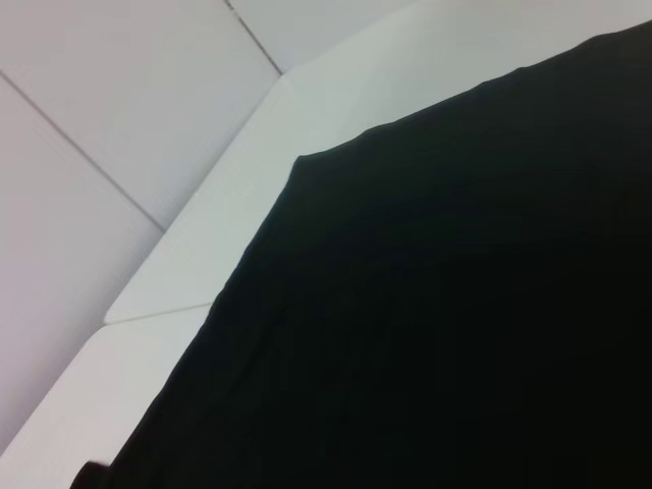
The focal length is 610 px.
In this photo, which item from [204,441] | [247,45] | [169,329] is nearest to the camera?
[204,441]

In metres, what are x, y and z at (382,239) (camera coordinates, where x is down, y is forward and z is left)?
(-0.006, 0.525, -0.043)

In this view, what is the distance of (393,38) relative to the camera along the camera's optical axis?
2.943ft

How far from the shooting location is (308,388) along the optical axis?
0.444 meters

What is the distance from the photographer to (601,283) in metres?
0.349

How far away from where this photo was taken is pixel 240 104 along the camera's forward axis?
1.062 meters

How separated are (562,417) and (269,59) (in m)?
0.922

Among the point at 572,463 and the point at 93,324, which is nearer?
the point at 572,463

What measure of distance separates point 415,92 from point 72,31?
501 millimetres

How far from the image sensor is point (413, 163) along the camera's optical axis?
1.935ft

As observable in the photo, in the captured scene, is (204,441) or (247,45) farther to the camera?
(247,45)

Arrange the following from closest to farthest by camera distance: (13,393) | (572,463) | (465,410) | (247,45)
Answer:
(572,463), (465,410), (13,393), (247,45)

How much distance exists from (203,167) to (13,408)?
1.452 feet

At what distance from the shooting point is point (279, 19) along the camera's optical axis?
103.0 centimetres

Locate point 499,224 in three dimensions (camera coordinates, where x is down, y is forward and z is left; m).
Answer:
(-0.016, 0.441, -0.120)

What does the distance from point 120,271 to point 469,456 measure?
695 mm

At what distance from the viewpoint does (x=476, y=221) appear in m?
0.462

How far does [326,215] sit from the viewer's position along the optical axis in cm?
62.5

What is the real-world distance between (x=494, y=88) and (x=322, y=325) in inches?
11.47

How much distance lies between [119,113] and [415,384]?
702 millimetres

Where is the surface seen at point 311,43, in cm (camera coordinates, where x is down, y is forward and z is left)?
(-34.4, 104.9, 3.6)

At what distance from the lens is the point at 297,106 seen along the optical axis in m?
0.952
